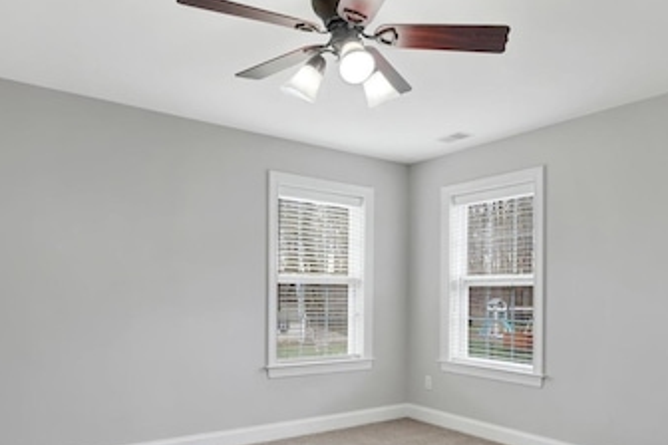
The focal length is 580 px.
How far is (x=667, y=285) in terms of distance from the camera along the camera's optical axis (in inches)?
137

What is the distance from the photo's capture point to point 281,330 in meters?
4.67

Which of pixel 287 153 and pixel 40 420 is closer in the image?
pixel 40 420

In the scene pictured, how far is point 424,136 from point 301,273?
150 cm

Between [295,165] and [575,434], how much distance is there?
117 inches

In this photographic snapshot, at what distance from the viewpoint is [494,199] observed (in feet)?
15.5

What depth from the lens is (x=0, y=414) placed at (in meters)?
3.46

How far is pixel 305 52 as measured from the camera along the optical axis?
2.59 m

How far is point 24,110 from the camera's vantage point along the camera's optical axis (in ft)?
12.3

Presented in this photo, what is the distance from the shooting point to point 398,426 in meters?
4.90

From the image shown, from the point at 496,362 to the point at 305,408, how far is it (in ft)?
5.30

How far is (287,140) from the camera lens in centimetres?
483

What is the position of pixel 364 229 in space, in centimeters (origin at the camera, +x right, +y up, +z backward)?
(29, -8, -522)

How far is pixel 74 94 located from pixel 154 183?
724 millimetres

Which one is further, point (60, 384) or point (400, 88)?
point (60, 384)

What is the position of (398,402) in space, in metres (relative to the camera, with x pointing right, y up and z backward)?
(0.61, -1.70, -5.25)

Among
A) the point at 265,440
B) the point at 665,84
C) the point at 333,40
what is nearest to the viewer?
the point at 333,40

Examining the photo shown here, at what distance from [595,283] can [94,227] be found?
339 centimetres

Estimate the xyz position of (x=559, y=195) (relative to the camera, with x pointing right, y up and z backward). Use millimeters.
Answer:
(1650, 184, -4183)

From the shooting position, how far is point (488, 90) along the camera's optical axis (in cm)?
361

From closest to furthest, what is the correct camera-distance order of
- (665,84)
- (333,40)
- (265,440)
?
(333,40)
(665,84)
(265,440)

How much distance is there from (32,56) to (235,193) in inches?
63.4

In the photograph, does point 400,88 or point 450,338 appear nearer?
point 400,88
